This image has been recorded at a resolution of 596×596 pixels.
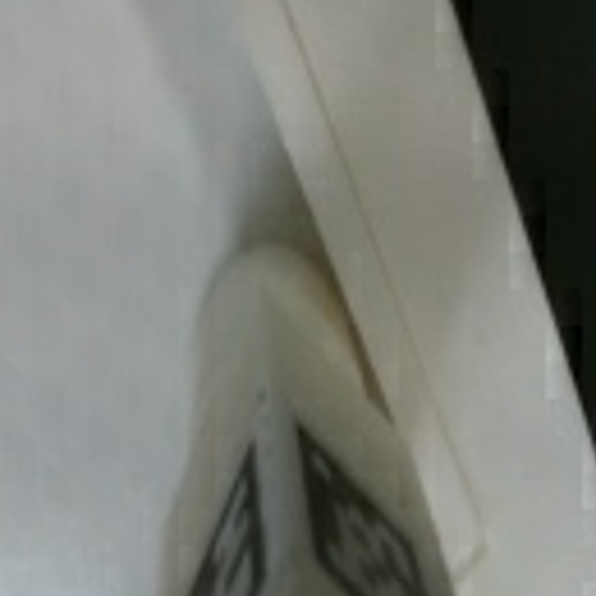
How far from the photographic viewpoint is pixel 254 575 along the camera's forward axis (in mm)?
78

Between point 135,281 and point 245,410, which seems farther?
point 135,281

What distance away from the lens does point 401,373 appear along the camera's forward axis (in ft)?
0.394

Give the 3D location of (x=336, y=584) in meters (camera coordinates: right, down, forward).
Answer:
(0.004, 0.017, 0.075)

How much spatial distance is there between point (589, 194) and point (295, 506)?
92 millimetres

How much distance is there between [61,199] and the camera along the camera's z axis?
0.133m

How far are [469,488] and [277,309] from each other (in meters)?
0.038

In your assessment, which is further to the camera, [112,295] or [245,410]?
[112,295]

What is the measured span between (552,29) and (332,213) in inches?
2.13

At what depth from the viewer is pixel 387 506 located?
3.93 inches

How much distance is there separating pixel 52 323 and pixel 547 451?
0.300 ft

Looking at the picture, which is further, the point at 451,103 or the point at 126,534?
the point at 126,534

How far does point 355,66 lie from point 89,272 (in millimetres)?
58

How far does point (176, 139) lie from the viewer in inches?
5.27

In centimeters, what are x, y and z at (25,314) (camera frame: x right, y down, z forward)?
(-5.2, 0.2, 13.7)

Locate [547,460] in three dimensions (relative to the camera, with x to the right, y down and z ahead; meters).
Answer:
(0.043, 0.016, 0.127)

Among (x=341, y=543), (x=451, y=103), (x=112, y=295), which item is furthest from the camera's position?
(x=112, y=295)

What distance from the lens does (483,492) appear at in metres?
0.126

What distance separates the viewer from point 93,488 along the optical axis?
0.476ft

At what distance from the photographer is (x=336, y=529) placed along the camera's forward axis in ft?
0.273

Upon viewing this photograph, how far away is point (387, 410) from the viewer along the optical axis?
0.403 ft

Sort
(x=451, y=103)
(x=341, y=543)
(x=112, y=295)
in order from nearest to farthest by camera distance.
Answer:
(x=341, y=543)
(x=451, y=103)
(x=112, y=295)
